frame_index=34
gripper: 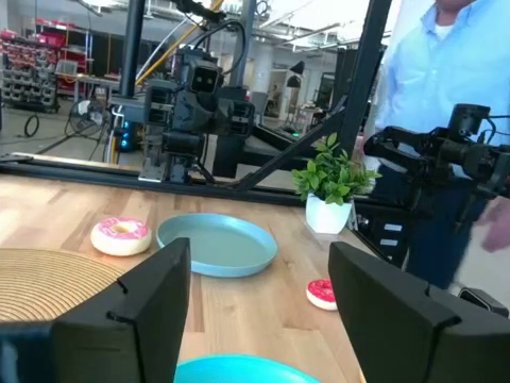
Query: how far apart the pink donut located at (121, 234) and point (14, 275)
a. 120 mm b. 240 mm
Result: a. 120 mm
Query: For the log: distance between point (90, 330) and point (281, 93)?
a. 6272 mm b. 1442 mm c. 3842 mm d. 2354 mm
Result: c. 3842 mm
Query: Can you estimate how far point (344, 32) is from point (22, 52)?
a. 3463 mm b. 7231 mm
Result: a. 3463 mm
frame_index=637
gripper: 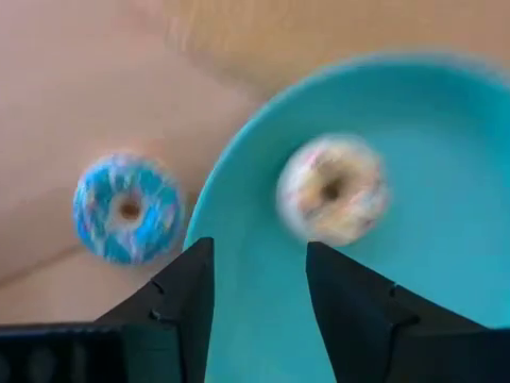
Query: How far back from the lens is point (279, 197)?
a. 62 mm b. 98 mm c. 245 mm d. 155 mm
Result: d. 155 mm
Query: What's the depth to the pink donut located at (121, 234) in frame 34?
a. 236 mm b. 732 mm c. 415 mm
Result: c. 415 mm
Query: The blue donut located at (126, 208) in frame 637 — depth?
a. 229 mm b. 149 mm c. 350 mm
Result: b. 149 mm
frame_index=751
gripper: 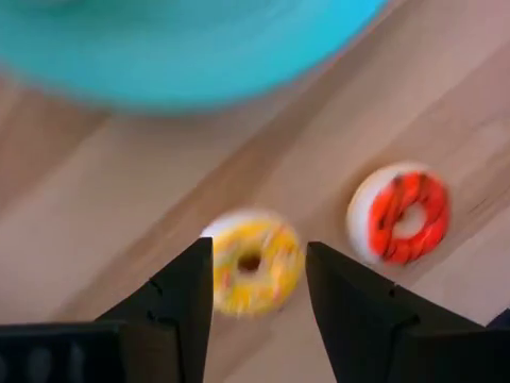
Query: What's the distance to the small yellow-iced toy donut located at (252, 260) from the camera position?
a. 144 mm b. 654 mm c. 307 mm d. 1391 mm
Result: a. 144 mm
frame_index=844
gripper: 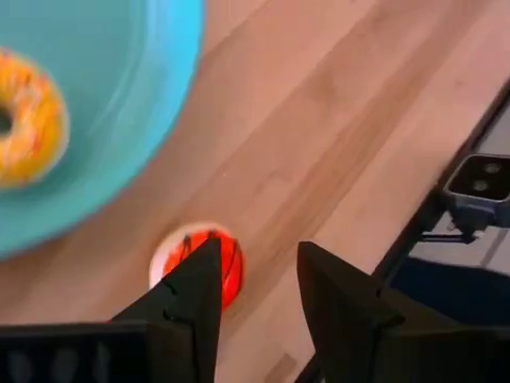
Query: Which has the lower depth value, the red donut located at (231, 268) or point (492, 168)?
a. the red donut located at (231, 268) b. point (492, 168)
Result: a. the red donut located at (231, 268)
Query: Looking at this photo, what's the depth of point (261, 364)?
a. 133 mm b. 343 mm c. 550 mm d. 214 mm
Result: d. 214 mm
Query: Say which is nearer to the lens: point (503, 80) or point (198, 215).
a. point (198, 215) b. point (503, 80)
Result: a. point (198, 215)
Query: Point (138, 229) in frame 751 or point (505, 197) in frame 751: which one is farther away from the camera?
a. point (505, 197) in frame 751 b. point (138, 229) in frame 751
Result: a. point (505, 197) in frame 751
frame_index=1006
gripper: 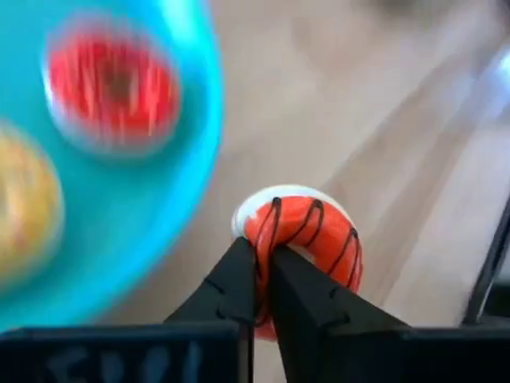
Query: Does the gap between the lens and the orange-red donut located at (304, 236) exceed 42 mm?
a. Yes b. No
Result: a. Yes
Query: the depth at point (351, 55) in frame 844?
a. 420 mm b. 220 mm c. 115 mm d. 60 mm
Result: b. 220 mm
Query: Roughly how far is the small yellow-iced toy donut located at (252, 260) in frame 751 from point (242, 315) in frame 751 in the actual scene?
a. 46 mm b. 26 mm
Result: a. 46 mm
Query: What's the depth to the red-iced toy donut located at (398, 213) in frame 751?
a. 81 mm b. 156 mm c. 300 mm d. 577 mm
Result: b. 156 mm
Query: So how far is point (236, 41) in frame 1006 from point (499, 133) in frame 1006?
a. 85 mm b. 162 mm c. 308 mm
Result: c. 308 mm
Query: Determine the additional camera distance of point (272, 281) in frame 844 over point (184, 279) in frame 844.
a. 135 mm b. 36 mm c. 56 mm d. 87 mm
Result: a. 135 mm
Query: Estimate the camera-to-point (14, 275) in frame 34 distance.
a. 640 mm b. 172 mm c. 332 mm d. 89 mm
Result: c. 332 mm
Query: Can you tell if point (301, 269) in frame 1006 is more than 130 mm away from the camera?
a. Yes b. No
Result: b. No
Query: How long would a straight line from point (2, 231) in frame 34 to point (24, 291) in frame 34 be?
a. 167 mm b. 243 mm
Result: a. 167 mm
